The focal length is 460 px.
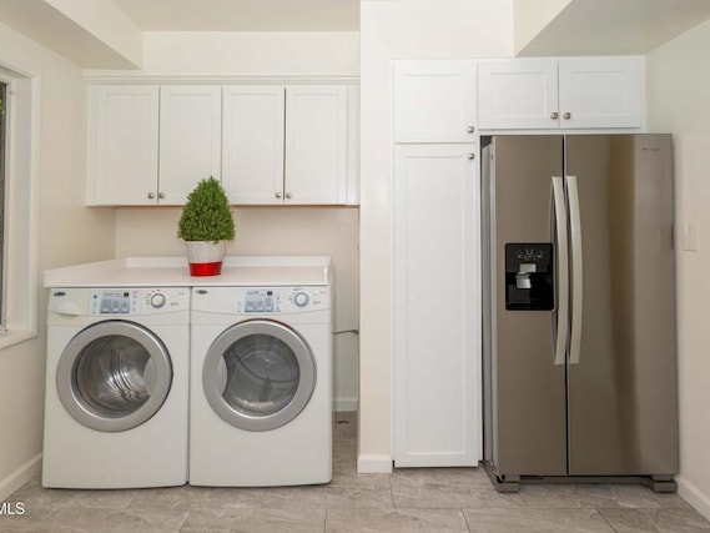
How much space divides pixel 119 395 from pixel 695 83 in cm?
310

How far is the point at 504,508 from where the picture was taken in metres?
2.08

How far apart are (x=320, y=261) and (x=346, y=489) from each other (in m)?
1.41

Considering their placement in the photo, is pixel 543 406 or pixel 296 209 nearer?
pixel 543 406

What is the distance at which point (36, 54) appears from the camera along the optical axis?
246 centimetres

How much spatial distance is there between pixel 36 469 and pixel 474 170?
8.99 ft

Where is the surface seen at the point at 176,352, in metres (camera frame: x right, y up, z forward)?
(-0.86, -0.41, 2.26)

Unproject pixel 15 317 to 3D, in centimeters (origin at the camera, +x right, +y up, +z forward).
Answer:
(-172, -26, 241)

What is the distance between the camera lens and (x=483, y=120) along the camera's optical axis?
241 cm

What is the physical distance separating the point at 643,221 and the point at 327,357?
5.39ft

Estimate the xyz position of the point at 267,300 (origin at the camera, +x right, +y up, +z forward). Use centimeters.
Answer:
(-42, -16, 225)

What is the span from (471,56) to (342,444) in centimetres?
229

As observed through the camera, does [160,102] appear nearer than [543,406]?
No

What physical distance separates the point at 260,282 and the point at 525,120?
161 centimetres

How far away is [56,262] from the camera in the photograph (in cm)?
260

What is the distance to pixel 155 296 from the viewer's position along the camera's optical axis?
2260 mm

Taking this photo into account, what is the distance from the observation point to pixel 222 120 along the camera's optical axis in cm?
287

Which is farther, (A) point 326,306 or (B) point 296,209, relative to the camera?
(B) point 296,209

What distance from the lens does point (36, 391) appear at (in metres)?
2.47

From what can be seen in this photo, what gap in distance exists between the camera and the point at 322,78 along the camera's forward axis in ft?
9.36

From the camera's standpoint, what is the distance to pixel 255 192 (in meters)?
2.87
